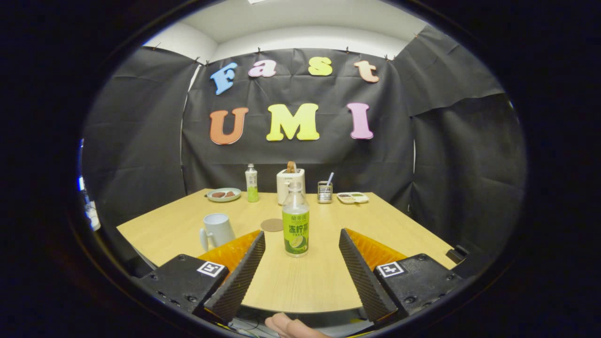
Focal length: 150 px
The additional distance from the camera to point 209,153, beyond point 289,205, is 25.5 inches.
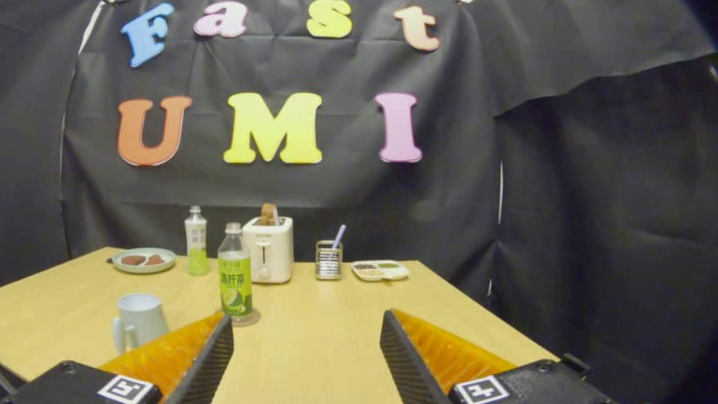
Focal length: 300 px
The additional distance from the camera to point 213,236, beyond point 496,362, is 34.5 inches.
